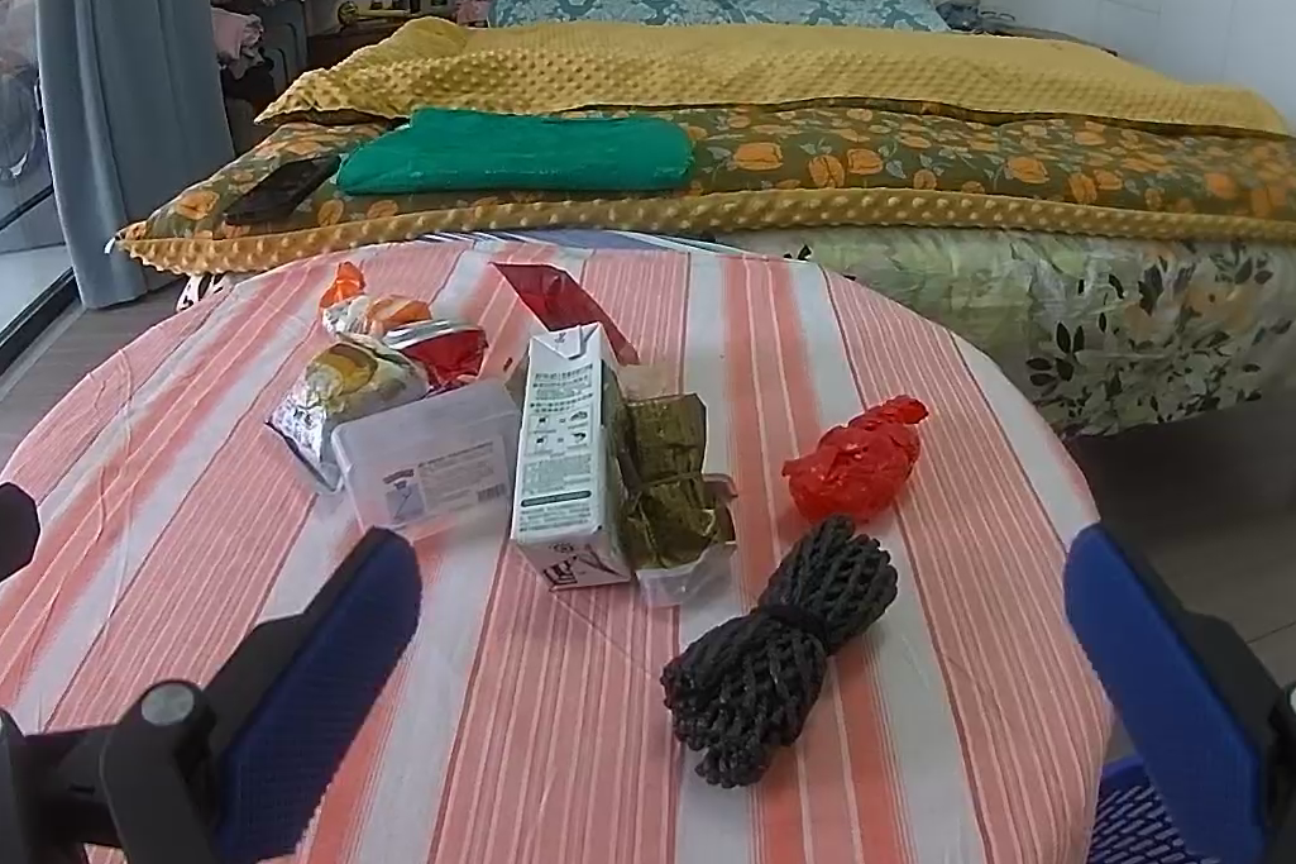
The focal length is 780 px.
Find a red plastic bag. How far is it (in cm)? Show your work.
Position in the image: (861, 463)
Opposite edges: (844, 423), (887, 505)
Size in the image = √((887 - 844)² + (505 - 423)²) = 93 px
Real size ≈ 4.7 cm
Depth = focal length · real size / size in the image = 780 · 4.7 / 93 = 39.4 cm
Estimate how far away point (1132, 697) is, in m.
0.08
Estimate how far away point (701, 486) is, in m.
0.34
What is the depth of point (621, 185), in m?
0.71
